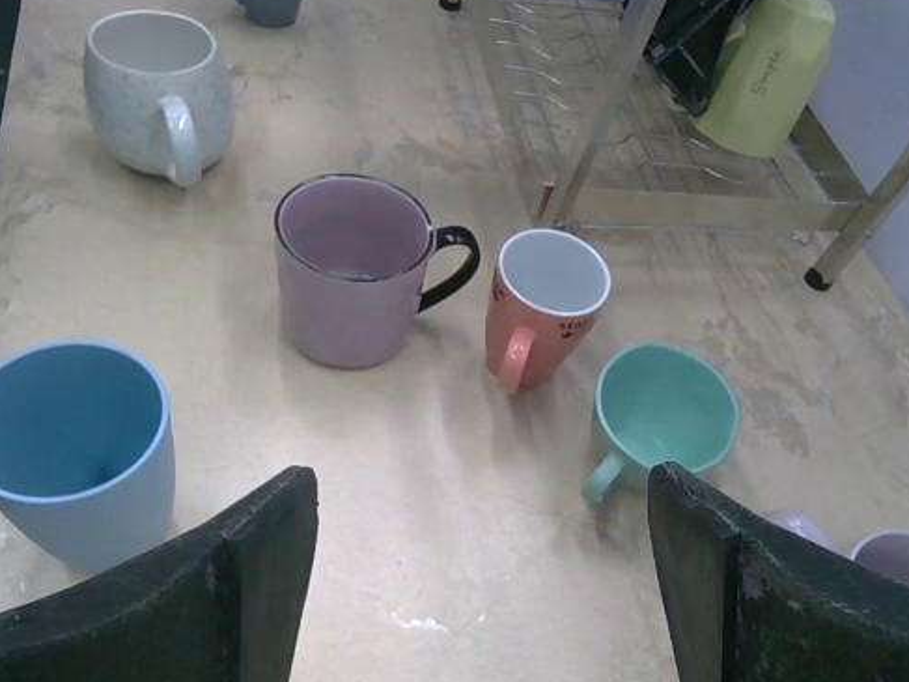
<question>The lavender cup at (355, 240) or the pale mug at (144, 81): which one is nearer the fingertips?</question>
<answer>the lavender cup</answer>
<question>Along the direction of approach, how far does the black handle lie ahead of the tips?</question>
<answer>roughly 0.272 m</answer>
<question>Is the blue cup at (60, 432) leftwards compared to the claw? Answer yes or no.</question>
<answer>yes</answer>
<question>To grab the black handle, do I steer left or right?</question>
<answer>left</answer>
